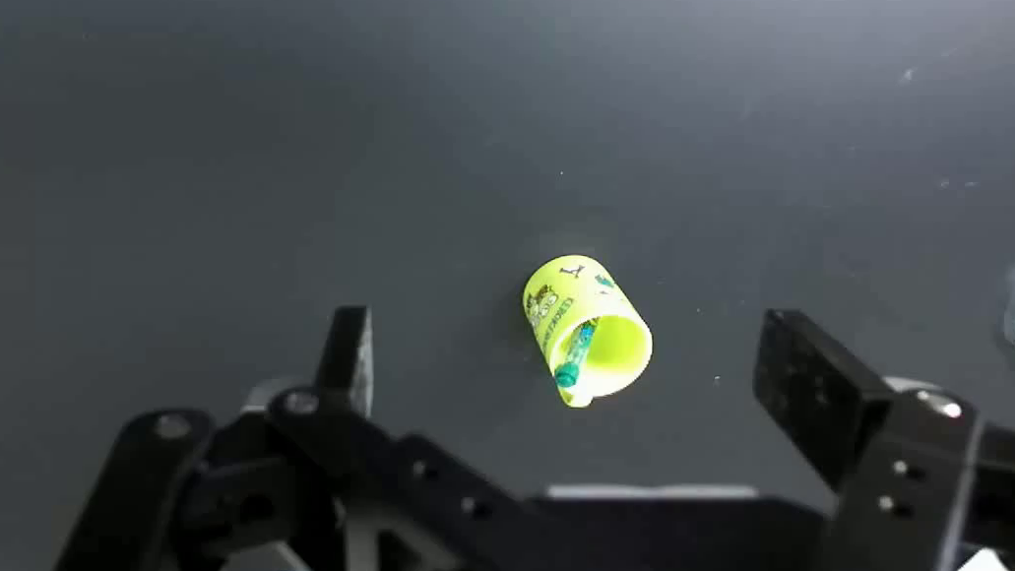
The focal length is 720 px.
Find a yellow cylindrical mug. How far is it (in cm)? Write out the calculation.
Pixel: (571, 297)
Edges: (556, 258), (617, 390)
Apparent span = √((617 - 556)² + (390 - 258)²) = 145 px
True span ≈ 12.5 cm
Distance = focal length × true span / apparent span = 720 × 12.5 / 145 = 62.1 cm
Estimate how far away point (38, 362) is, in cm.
62.8
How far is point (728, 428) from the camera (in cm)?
79.2
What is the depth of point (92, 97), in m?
0.528
